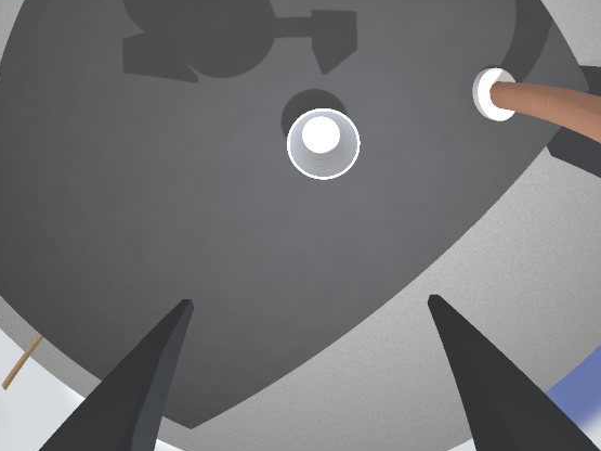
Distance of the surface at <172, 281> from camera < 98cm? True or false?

true

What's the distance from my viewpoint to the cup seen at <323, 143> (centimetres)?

Estimated at 42.4cm.

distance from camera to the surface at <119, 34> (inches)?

Roughly 13.5in.

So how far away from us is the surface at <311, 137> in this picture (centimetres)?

Roughly 42.0cm.

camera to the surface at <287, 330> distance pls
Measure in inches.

Somewhere near 23.7in.

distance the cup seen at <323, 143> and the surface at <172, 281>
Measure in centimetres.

Approximately 40.8cm.

